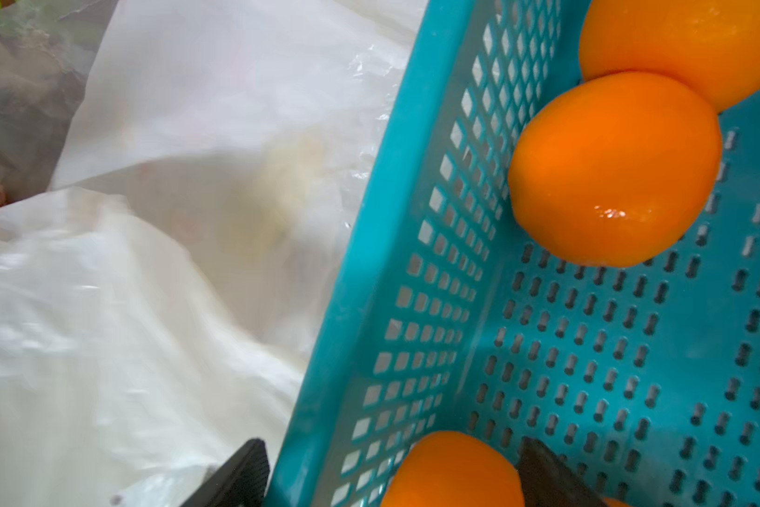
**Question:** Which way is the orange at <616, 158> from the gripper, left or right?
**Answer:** Right

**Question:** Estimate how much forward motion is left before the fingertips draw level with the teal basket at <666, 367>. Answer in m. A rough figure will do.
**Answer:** Roughly 0.05 m

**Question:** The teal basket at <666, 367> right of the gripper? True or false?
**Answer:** True

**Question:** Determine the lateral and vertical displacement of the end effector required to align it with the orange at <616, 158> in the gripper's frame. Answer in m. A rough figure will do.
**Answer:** Right by 0.08 m and up by 0.07 m

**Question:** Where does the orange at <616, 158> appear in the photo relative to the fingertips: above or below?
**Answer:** Above

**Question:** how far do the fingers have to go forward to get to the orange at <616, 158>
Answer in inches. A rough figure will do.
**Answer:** Roughly 2 in

